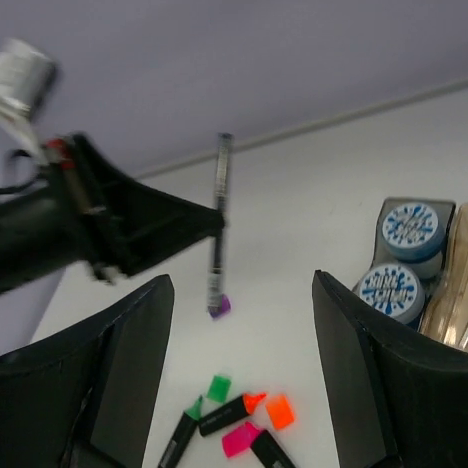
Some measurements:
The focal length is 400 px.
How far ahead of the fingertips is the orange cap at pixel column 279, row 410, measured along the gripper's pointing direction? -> 50 mm
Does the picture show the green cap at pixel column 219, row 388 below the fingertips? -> yes
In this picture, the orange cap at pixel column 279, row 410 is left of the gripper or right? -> right
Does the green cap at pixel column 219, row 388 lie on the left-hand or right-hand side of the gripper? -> left
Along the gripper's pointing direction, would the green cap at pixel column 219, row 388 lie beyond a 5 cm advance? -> yes
